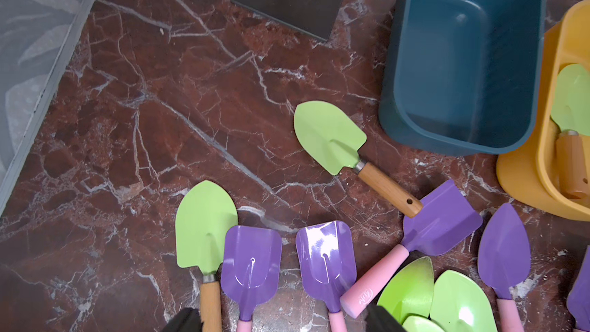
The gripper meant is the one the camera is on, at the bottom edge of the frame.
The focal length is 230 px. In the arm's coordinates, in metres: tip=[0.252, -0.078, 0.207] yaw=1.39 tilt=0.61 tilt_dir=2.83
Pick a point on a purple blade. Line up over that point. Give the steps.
Purple blade: at (325, 247)
Going straight down, the gripper lands at: (268, 257)
Gap right in the picture ≈ 0.067 m
Gap up in the picture ≈ 0.009 m
Picture right, in the arm's axes = (cos(yaw), sin(yaw)) = (cos(1.39), sin(1.39)) = (0.180, 0.984)
Picture up, in the arm's axes = (-sin(yaw), cos(yaw)) = (-0.984, 0.180)
Move = gap right × picture right + gap up × picture up = 0.067 × (0.180, 0.984) + 0.009 × (-0.984, 0.180) = (0.003, 0.068) m
New position = tip + move = (0.252, -0.078) + (0.003, 0.068) = (0.255, -0.010) m
Length of the move = √(0.003² + 0.068²) = 0.068 m
Lined up before moving (within 0.02 m)? 0.068 ≥ 0.02, so no
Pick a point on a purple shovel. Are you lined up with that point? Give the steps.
Purple shovel: at (503, 256)
Going straight down, the gripper lands at: (268, 257)
Gap right in the picture ≈ 0.308 m
Gap up in the picture ≈ -0.007 m
Picture right, in the arm's axes = (cos(yaw), sin(yaw)) = (cos(1.39), sin(1.39)) = (0.180, 0.984)
Picture up, in the arm's axes = (-sin(yaw), cos(yaw)) = (-0.984, 0.180)
Move = gap right × picture right + gap up × picture up = 0.308 × (0.180, 0.984) + (-0.007) × (-0.984, 0.180) = (0.062, 0.302) m
New position = tip + move = (0.252, -0.078) + (0.062, 0.302) = (0.314, 0.224) m
Length of the move = √(0.062² + 0.302²) = 0.308 m
Lined up (within 0.02 m)? 0.308 ≥ 0.02, so no
